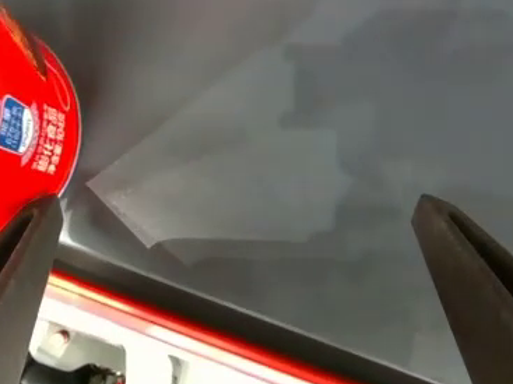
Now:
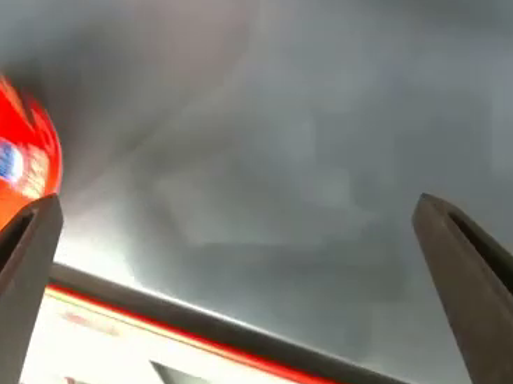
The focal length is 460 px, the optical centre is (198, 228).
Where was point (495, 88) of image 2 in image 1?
out of view
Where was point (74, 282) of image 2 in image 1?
[80, 265]
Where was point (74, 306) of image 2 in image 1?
[78, 295]
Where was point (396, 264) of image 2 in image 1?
hidden
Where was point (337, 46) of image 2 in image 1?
out of view
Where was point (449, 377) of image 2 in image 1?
out of view
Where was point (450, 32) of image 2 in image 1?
out of view
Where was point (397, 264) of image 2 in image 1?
hidden
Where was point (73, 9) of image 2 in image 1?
out of view
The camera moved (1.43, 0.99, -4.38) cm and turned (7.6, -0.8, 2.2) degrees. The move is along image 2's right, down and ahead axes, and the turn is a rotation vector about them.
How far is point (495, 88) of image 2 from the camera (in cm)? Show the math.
In image 1: out of view, so can't triangulate
Depth by eye ~ 17.8 cm
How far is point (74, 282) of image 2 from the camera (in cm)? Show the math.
In image 1: (80, 265)
Lens distortion: small
Corrected for the turn = (80, 265) rotated by (-7.6, 0.8, -2.2) degrees = (87, 332)
Parallax in y = 332 - 282 = 50 px
Pixels from centre = 332 - 228 = 104 px
Depth = (focal length * move down - pixels from centre * move ahead) / parallax = (460 * 0.99 - 104 * (-4.38)) / 50 = (455.4 - (-455.52)) / 50 = 910.92 / 50 = 18.2 cm
